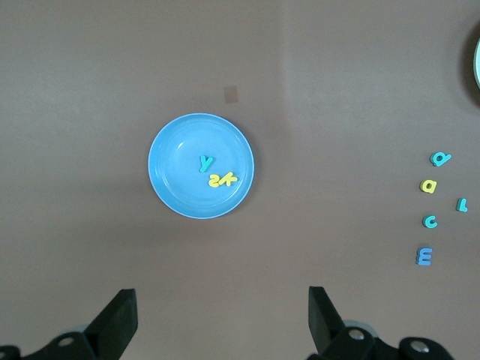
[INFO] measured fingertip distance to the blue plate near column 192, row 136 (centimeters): 42.3
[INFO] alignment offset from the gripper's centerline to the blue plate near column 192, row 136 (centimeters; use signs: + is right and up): [-8.5, 11.6]
